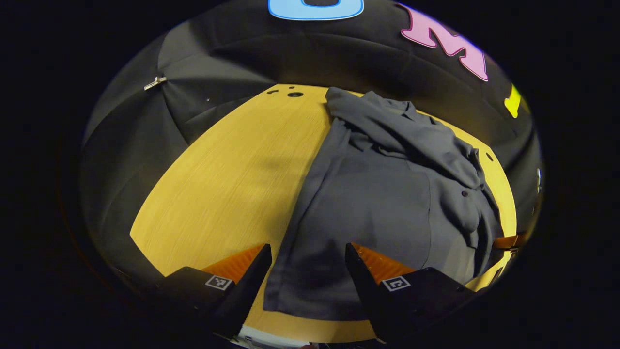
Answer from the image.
<question>What's the z-distance of point 367,272 from the camera?
1. 8.3 cm
2. 12.6 cm
3. 19.1 cm</question>
<answer>1</answer>
<question>For the log: distance between the yellow wood-grain tabletop at 232,184 and the dark grey garment at 382,194?
1. 45.8 cm
2. 5.2 cm
3. 10.7 cm
4. 22.2 cm</question>
<answer>4</answer>
<question>Distance between point 290,192 and point 401,118 please
1. 16.1 cm
2. 28.5 cm
3. 9.1 cm</question>
<answer>2</answer>
<question>Give me the range from the camera to the sleeve at 411,131.
1. 52.4 cm
2. 24.3 cm
3. 243.1 cm
4. 112.9 cm</question>
<answer>2</answer>
<question>What's the range from the camera to the yellow wood-grain tabletop at 232,184?
1. 11.6 cm
2. 21.7 cm</question>
<answer>2</answer>
<question>depth from camera for the dark grey garment at 382,194
1. 44.9 cm
2. 29.9 cm
3. 13.2 cm
4. 19.9 cm</question>
<answer>4</answer>
<question>Which of point 276,279 and point 222,157 is the camera farther from?
1. point 276,279
2. point 222,157</question>
<answer>2</answer>
